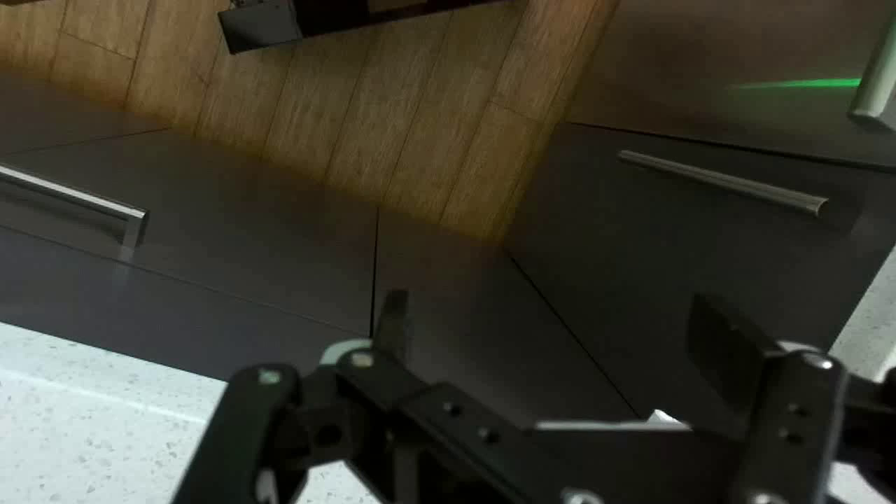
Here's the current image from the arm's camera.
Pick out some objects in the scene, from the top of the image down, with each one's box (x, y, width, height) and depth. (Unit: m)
1. dark grey kitchen cabinet: [0, 70, 161, 84], 0.720 m
2. dark grey kitchen cabinet: [507, 124, 389, 309], 0.716 m
3. dark grey kitchen cabinet: [0, 131, 376, 204], 0.636 m
4. dark grey kitchen cabinet: [376, 211, 258, 215], 0.669 m
5. dark grey kitchen cabinet: [0, 227, 356, 153], 0.386 m

